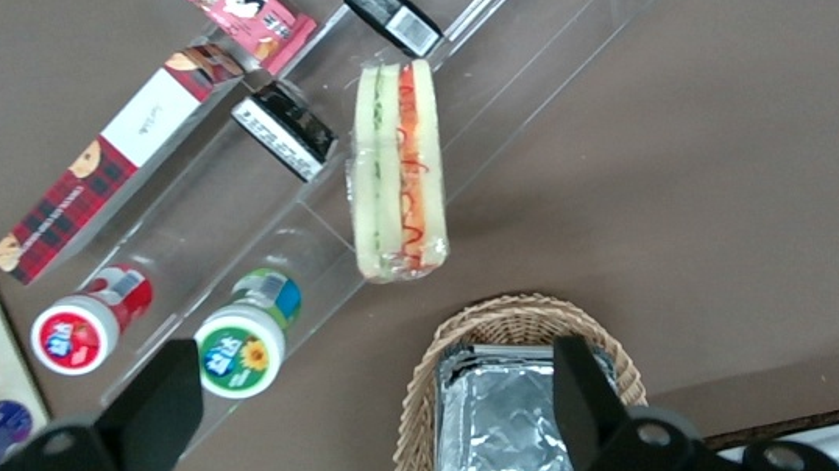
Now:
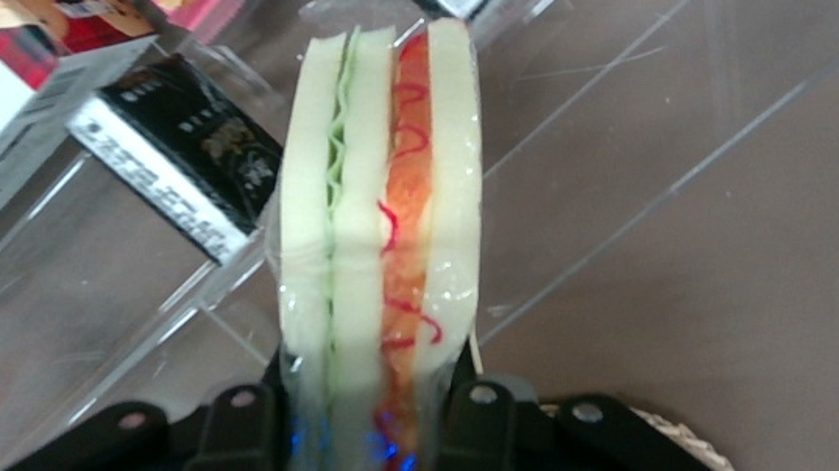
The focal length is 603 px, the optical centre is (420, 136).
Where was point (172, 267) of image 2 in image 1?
[243, 224]
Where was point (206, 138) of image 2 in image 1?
[298, 119]
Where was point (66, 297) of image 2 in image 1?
[170, 250]
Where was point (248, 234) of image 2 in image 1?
[322, 164]
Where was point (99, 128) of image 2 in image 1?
[249, 114]
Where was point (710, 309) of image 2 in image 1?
[580, 230]
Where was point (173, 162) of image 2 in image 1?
[285, 129]
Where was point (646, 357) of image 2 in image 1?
[545, 264]
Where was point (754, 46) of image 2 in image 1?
[587, 69]
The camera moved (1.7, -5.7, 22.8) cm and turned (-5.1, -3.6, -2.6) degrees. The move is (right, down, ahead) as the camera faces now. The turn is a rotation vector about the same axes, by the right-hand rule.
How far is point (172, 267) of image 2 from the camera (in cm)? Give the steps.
Same point in image 1: (243, 224)
Lens distortion: small
Corrected for the turn = (243, 224) rotated by (5.1, 3.6, 2.6) degrees = (282, 162)
Shift in x = 282 - 172 = 110 px
Pixels from centre = 282 - 420 = -138 px
Depth = (focal length · move right - pixels from centre · move ahead) / shift = (603 · 1.7 - (-138) · 22.8) / 110 = (1025.1 - (-3146.4)) / 110 = 4171.5 / 110 = 37.9 cm
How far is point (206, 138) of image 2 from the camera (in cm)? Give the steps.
Same point in image 1: (298, 119)
Lens distortion: small
Corrected for the turn = (298, 119) rotated by (5.1, 3.6, 2.6) degrees = (338, 61)
Shift in x = 338 - 206 = 132 px
Pixels from centre = 338 - 420 = -82 px
Depth = (focal length · move right - pixels from centre · move ahead) / shift = (603 · 1.7 - (-82) · 22.8) / 132 = (1025.1 - (-1869.6)) / 132 = 2894.7 / 132 = 21.9 cm
